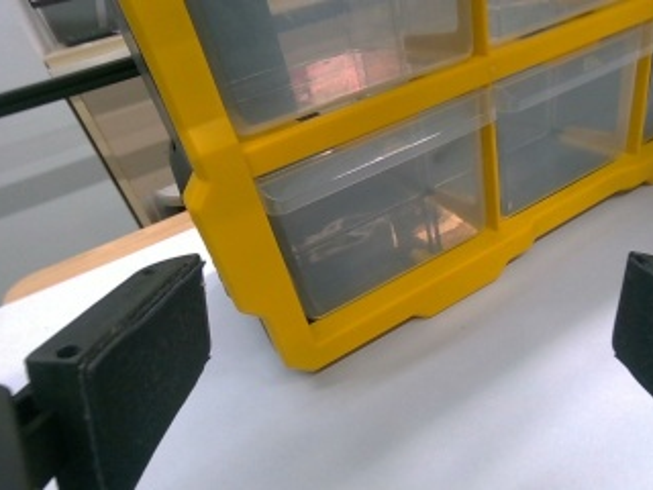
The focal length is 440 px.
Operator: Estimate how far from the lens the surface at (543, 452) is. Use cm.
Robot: 16.3 centimeters
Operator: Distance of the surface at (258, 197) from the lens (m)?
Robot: 0.170 meters
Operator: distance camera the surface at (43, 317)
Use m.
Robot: 0.342 meters
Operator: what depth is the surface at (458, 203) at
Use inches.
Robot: 9.1 inches
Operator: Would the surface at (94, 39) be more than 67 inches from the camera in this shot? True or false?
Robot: false
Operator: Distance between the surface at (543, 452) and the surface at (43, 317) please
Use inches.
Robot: 13.5 inches
